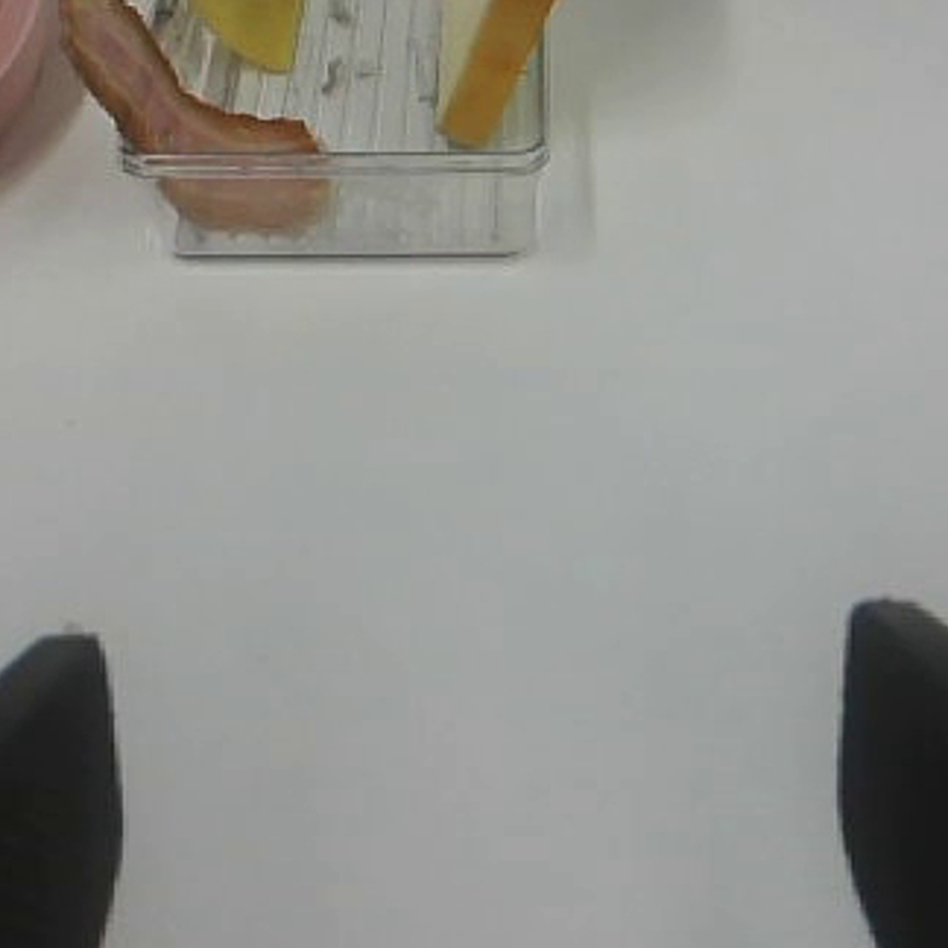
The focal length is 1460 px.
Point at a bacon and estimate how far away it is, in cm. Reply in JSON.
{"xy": [121, 62], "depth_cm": 44.0}
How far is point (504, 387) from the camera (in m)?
0.437
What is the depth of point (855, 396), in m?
0.429
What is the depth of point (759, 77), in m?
0.522
